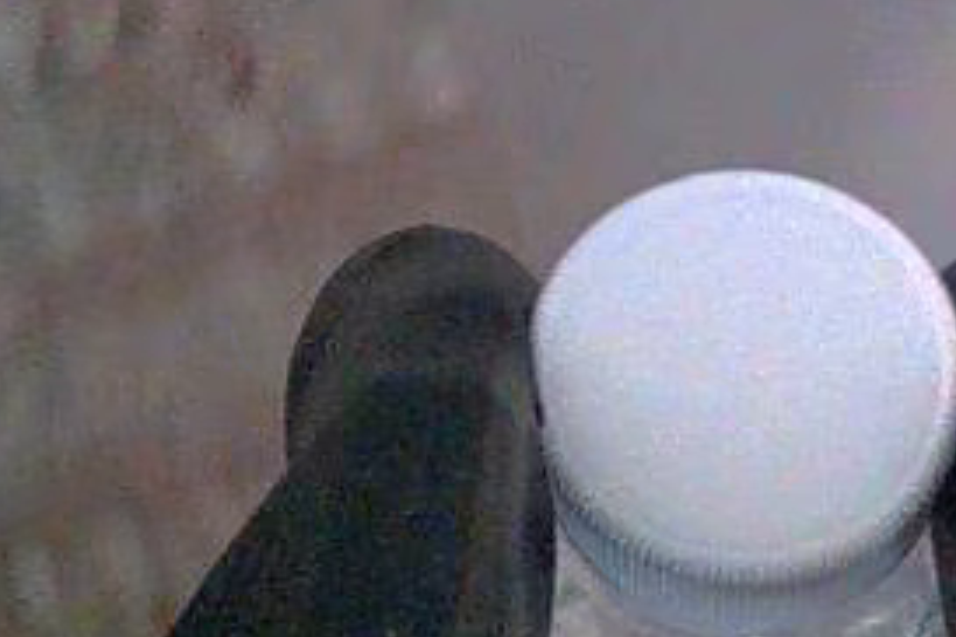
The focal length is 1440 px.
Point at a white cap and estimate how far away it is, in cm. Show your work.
Position in the image: (744, 337)
Endpoints: (726, 171), (783, 629)
Span in the image = √((783 - 726)² + (629 - 171)²) = 462 px
True span ≈ 2.9 cm
Distance = focal length · true span / span in the image = 1440 · 2.9 / 462 = 9.0 cm
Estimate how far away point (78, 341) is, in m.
0.687
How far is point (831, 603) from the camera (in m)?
0.089
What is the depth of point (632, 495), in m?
0.084
